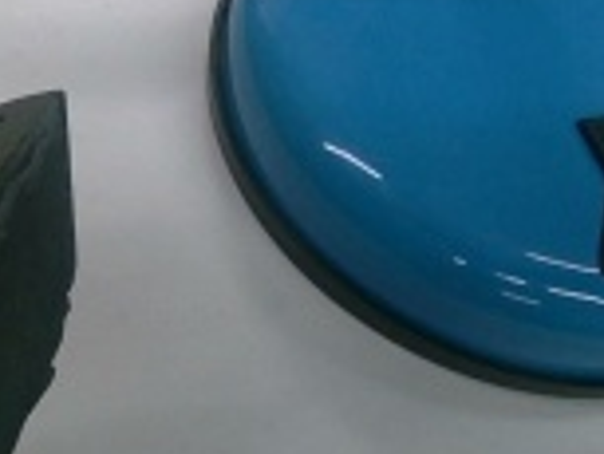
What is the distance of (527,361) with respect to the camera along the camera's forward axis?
0.531 ft

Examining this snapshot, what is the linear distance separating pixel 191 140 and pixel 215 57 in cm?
2.2

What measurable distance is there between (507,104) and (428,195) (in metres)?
0.030

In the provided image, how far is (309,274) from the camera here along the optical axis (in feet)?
0.555

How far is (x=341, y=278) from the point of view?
16.5 cm

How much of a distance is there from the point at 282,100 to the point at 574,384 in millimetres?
76

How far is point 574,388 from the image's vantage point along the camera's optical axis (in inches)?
6.58

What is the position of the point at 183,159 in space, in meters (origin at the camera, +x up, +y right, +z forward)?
(0.014, -0.025, 0.178)

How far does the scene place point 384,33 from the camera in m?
0.176

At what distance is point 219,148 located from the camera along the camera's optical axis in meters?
0.181

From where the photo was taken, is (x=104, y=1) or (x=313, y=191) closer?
(x=313, y=191)

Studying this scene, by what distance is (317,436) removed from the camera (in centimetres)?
15.5

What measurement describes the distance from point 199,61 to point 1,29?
1.75 inches

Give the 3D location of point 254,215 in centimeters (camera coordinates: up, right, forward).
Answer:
(0.3, -1.0, 17.5)

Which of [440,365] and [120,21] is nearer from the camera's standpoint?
[440,365]

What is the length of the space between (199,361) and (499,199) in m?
0.062

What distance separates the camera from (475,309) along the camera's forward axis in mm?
156

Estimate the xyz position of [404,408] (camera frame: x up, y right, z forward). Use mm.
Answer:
(-33, 18, 162)

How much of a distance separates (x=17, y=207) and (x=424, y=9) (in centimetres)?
12.3

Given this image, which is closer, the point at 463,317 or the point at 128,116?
the point at 463,317

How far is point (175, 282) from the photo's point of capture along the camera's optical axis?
6.43 inches
